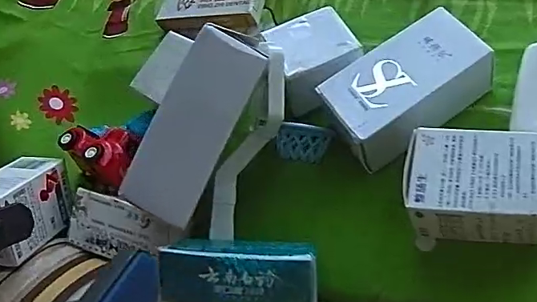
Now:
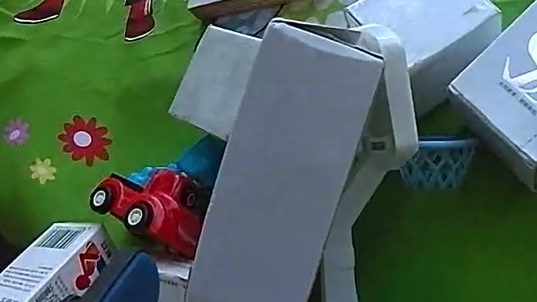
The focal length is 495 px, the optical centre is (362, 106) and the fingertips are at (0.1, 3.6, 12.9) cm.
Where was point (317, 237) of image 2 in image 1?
[208, 158]
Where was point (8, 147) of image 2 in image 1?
out of view
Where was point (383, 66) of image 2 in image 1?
[267, 63]
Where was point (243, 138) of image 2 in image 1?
[170, 100]
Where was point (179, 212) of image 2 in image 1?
[123, 156]
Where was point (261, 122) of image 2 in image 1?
[183, 90]
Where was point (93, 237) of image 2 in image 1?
[56, 166]
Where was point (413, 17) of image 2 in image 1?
[302, 42]
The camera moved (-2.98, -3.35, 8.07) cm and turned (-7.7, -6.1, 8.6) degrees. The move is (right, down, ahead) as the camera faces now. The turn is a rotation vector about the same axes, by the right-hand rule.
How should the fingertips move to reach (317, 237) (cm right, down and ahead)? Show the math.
Same point in image 1: (208, 158)
Lens distortion: small
Without the rotation = (208, 158) rotated by (7.7, 6.1, -8.6) degrees = (269, 109)
Shift in y = 109 − 237 = -128 px
Pixels from centre = 109 − 106 = 3 px
Depth = (focal length × move down − pixels from centre × move ahead) ÷ shift = (495 × (-3.35) − 3 × 8.07) ÷ (-128) = (-1658.25 − 24.21) ÷ (-128) = -1682.46 ÷ (-128) = 13.1 cm
Right of the camera = (x − centre x) × depth ÷ focal length = (317 − 362) × 13.1 ÷ 495 = -1.2 cm
Down from the camera = (y − centre y) × depth ÷ focal length = (237 − 106) × 13.1 ÷ 495 = 3.5 cm
From the fingertips = (right, down, depth) − fingertips = (-1.2, 3.5, 13.1) − (0.1, 3.6, 12.9) = (-1.3, -0.1, 0.2) cm
If I closed now, would that point be between the fingertips? yes
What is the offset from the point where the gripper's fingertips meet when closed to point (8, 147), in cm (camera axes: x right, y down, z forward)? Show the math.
Same point in image 1: out of view, so can't triangulate
Depth ≈ 24.6 cm
Right of the camera ≈ -21.8 cm
Down from the camera ≈ 2.5 cm
From the fingertips = (right, down, depth) − fingertips = (-21.8, 2.5, 24.6) − (0.1, 3.6, 12.9) = (-21.9, -1.1, 11.7) cm
If I closed now, would that point be between the fingertips? no
